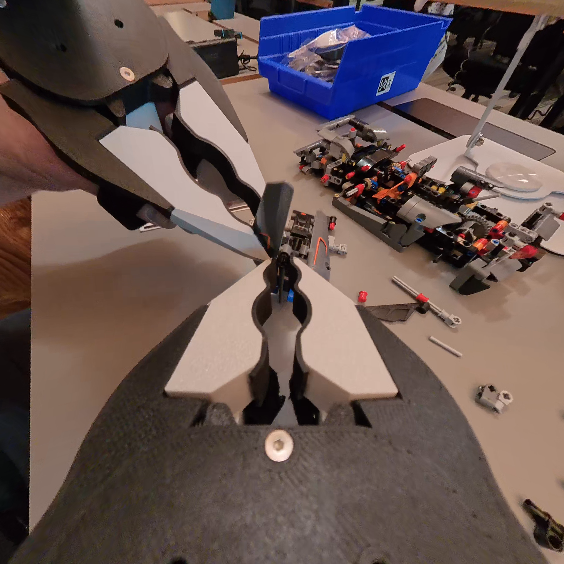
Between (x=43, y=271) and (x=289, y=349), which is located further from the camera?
(x=43, y=271)

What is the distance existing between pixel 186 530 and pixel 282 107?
0.561 metres

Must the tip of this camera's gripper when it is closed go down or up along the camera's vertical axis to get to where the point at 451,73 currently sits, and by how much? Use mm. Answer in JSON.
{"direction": "up", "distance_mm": 1437}

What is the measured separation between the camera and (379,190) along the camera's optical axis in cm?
28.4

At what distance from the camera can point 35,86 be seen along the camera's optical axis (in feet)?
0.308

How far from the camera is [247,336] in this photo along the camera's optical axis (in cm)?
8.0

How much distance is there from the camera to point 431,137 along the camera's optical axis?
388 millimetres

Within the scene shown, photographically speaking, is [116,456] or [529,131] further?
[529,131]

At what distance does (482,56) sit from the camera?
4.968ft

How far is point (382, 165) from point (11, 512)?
16.21 inches

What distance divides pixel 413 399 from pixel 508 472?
15.5cm

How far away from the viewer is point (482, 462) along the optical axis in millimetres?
51

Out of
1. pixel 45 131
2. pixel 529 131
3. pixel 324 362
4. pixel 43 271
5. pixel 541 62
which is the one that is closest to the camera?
pixel 324 362

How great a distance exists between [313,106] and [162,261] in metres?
0.393

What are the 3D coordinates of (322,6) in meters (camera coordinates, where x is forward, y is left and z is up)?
(1.862, -0.316, 2.168)

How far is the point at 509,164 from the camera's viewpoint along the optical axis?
31.8cm

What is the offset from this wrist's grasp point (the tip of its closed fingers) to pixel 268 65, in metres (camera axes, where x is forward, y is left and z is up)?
(0.291, 0.027, 0.390)

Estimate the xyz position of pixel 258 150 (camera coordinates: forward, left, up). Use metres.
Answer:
(0.362, 0.036, 0.201)

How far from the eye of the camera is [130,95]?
0.116 m

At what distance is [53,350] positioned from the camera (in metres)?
0.184

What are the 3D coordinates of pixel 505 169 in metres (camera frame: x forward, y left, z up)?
(0.311, -0.294, 0.147)

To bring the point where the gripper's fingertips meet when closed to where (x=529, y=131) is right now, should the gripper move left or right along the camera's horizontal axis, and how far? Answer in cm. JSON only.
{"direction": "right", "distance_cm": 42.0}

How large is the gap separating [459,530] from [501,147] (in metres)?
0.508

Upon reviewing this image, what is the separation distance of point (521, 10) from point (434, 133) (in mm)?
188

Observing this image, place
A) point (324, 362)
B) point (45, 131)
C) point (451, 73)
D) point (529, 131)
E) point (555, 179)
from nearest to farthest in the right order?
point (324, 362), point (45, 131), point (555, 179), point (529, 131), point (451, 73)

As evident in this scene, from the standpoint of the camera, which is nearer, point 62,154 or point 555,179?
point 62,154

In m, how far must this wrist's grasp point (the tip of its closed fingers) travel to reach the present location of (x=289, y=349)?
0.076
